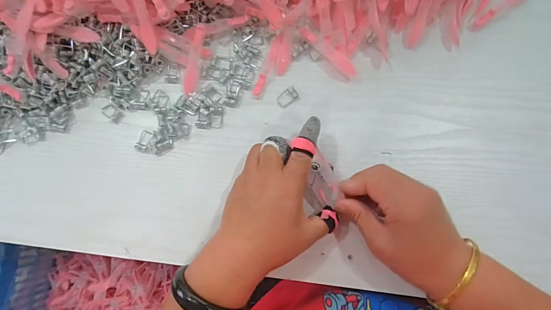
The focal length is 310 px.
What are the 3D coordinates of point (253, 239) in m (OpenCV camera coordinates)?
(-0.018, 0.071, 0.264)

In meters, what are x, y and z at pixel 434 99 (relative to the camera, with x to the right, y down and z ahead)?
(0.168, -0.058, 0.330)

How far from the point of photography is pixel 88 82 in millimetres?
353

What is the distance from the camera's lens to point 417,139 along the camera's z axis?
1.061 ft

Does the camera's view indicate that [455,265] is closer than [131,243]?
Yes

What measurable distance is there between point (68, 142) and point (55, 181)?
45mm

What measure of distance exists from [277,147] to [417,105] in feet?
0.529

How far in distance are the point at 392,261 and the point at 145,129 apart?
28.3 cm

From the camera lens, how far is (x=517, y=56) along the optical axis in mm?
325

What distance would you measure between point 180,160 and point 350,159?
0.183 meters

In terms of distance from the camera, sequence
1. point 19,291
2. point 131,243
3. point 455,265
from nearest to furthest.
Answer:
point 455,265, point 131,243, point 19,291

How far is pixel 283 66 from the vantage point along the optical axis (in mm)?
347

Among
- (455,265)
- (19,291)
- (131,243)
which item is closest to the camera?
(455,265)

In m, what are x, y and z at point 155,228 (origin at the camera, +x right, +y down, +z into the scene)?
(-0.128, 0.078, 0.334)

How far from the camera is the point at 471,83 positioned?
1.069 feet

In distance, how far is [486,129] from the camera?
0.312 m

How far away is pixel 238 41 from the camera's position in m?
0.358

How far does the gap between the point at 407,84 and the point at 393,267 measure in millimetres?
190

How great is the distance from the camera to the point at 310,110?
13.37 inches

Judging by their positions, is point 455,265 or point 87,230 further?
point 87,230

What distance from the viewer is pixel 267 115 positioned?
0.343m

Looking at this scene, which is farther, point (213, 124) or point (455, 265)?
point (213, 124)
